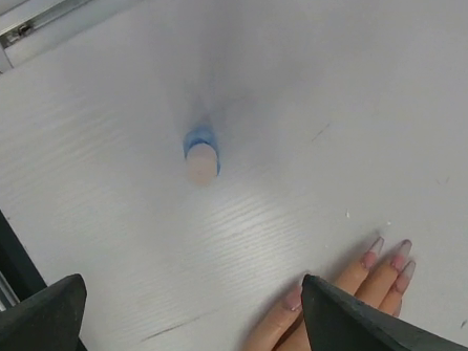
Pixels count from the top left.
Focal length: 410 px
<question>State the lateral offset of the small white-capped blue bottle at (201, 155) with respect to the gripper tips. Give it in cm. Digits only. Count right as positive.</question>
<answer>0.4</answer>
<question>depth of the small white-capped blue bottle at (201, 155)
Give it in cm. Digits only.</question>
<answer>20.4</answer>
